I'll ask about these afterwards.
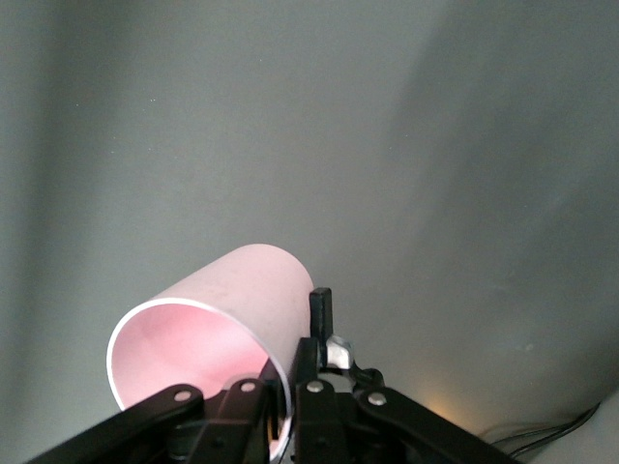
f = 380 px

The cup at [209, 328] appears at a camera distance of 0.20 metres.
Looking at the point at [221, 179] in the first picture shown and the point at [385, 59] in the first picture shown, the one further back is the point at [221, 179] in the first picture shown.
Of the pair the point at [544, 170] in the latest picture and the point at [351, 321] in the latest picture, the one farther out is the point at [351, 321] in the latest picture.
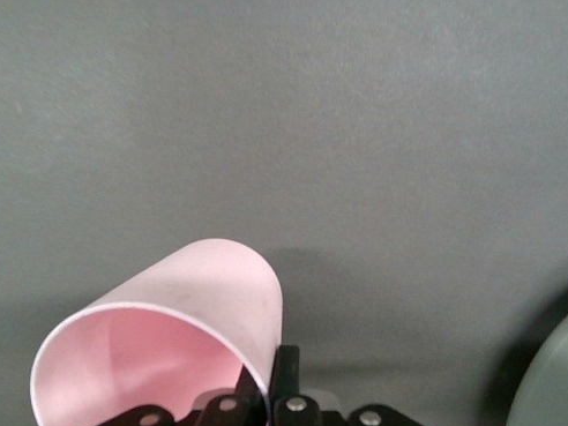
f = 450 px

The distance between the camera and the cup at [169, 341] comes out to 0.22 metres.
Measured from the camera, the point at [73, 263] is 0.25 metres away.
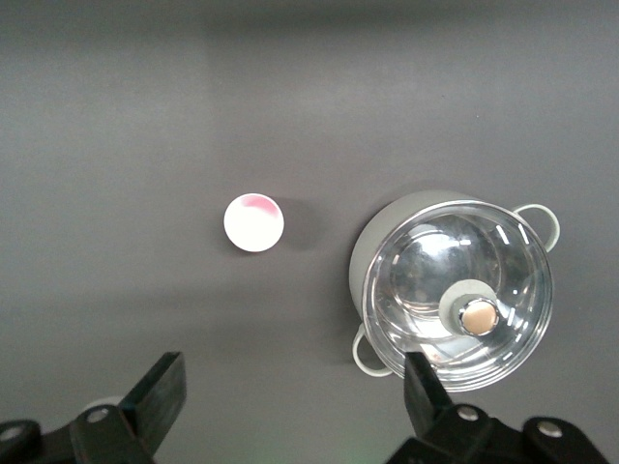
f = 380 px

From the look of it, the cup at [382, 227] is 0.48 metres from the camera.
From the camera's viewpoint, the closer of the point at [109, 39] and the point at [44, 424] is the point at [109, 39].
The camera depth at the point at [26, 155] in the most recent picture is 0.55 metres.
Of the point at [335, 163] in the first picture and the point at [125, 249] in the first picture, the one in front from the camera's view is the point at [335, 163] in the first picture.
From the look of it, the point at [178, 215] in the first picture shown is 0.59 metres from the camera.
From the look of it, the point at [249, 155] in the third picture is 0.56 metres from the camera.
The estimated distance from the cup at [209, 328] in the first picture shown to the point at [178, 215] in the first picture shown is 0.42 metres.
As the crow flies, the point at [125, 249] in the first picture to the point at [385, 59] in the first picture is 0.50 metres.
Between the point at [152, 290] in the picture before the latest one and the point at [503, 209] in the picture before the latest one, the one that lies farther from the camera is the point at [503, 209] in the picture before the latest one.
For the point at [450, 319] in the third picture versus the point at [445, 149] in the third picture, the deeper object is the point at [445, 149] in the third picture.
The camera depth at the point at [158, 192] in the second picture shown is 0.25 metres.
